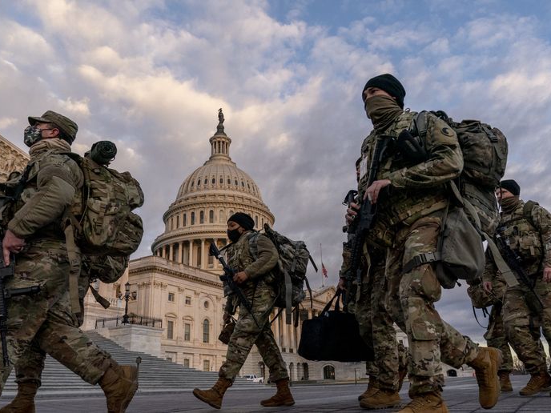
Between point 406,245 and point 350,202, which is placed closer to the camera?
point 406,245

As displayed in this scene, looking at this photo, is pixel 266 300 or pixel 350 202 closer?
pixel 350 202

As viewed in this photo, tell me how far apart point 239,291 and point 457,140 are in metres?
3.38

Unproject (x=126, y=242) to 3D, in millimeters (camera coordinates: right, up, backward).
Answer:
(-1298, -317, -4359)

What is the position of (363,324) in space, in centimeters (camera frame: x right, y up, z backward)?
(93, -123, -514)

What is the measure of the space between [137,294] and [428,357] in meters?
57.5

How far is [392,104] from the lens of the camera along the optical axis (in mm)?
4327

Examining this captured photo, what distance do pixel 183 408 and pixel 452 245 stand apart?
12.7ft

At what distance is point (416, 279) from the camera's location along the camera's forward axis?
3.41 metres

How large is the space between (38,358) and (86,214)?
132cm

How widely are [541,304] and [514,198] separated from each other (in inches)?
61.8

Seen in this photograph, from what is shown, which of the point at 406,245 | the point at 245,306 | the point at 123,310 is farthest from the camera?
the point at 123,310

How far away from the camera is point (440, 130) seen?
12.3 ft

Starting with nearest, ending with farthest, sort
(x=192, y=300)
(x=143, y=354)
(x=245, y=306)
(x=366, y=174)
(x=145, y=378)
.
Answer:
1. (x=366, y=174)
2. (x=245, y=306)
3. (x=145, y=378)
4. (x=143, y=354)
5. (x=192, y=300)

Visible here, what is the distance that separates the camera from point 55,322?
12.7 ft

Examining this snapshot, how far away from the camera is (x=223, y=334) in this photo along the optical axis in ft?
22.2

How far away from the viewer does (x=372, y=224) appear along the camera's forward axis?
3.98m

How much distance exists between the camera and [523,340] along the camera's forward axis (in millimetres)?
6225

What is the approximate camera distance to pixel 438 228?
3.63 metres

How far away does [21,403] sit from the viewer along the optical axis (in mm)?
4071

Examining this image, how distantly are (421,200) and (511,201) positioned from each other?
3934 millimetres

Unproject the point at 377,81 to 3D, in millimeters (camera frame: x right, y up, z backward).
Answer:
(915, 1122, -4405)
